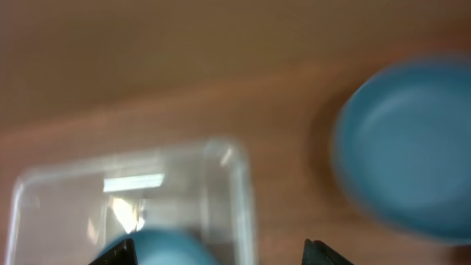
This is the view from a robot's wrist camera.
Input: Which way across the photo must the blue bowl at (418, 131) be dragged so that it reaches the container at (172, 199)? Answer right or left.
Output: left
Input: The container at (172, 199) stays where it is. Does the blue bowl at (418, 131) need to move up or down in the image to get there?
Output: down
Input: Does a forward translation of 10cm leave the gripper's fingertips short of the point level with the container at (172, 199)?
Output: Yes
